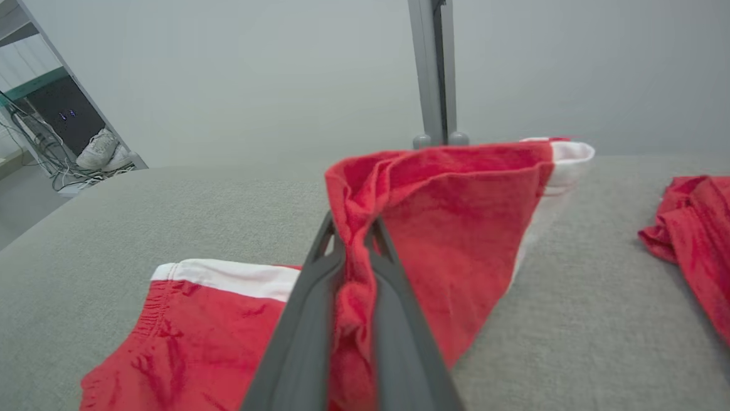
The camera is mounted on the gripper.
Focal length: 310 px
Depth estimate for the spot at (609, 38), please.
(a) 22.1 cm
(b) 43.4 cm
(b) 43.4 cm
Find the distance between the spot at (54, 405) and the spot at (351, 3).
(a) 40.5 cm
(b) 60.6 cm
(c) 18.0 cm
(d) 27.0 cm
(b) 60.6 cm
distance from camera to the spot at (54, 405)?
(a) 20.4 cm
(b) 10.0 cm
(a) 20.4 cm
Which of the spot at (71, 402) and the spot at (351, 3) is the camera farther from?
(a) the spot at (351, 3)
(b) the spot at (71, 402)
(a) the spot at (351, 3)
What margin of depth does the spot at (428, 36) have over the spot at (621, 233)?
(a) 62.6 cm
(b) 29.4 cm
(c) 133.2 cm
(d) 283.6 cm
(b) 29.4 cm
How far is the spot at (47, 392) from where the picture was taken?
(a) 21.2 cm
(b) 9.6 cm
(a) 21.2 cm
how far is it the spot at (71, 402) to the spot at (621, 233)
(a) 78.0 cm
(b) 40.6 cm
(b) 40.6 cm
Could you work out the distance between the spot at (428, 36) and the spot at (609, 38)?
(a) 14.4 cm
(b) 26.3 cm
(b) 26.3 cm
